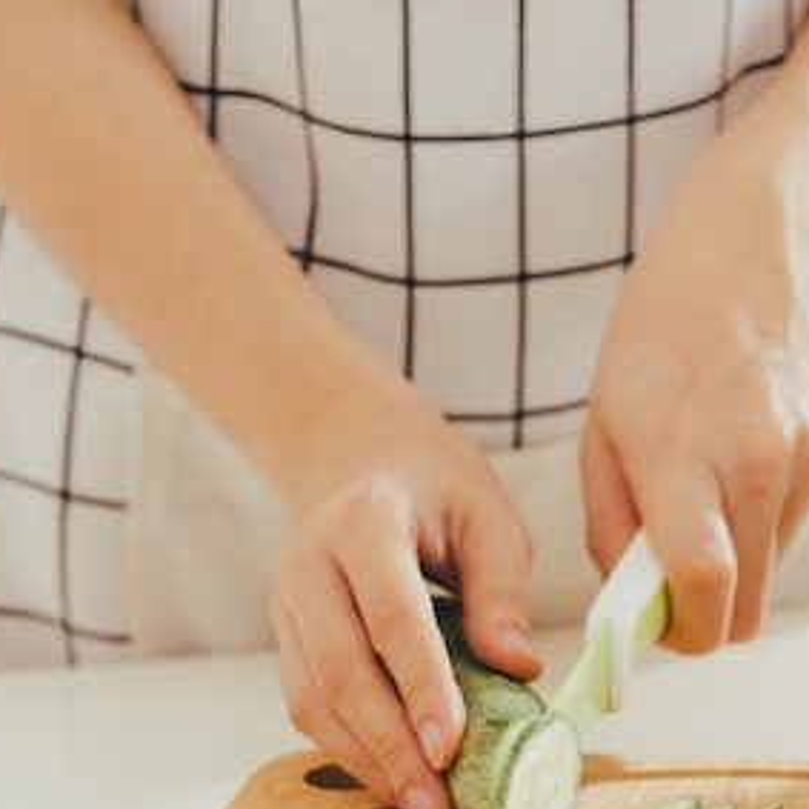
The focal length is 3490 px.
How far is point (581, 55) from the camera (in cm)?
157.7
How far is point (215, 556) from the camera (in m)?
1.692
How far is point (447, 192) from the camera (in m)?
1.596
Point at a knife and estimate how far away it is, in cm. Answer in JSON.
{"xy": [616, 636], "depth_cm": 133.6}
